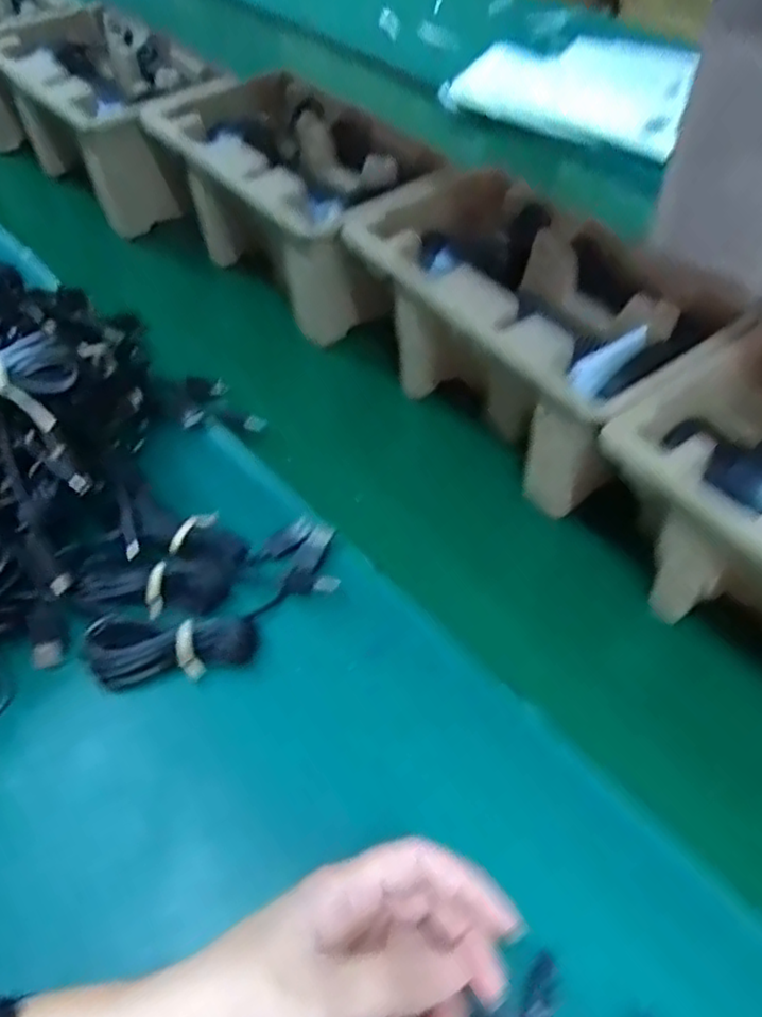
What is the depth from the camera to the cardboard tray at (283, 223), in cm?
59.2
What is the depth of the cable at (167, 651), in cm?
39.4
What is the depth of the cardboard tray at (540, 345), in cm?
49.2
